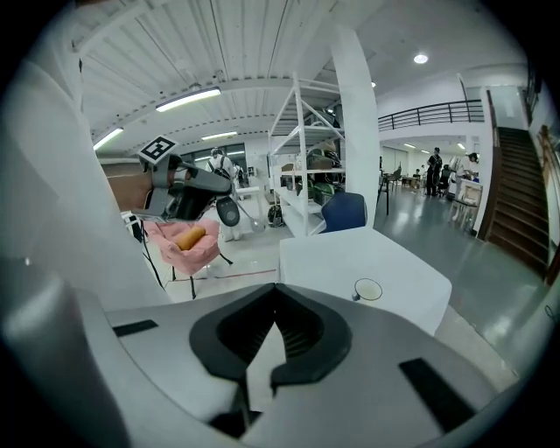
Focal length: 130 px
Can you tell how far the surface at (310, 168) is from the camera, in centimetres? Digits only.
139.0

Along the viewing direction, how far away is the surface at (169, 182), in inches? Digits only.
7.6

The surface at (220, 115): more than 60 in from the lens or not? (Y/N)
Y

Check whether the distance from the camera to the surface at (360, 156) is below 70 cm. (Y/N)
N

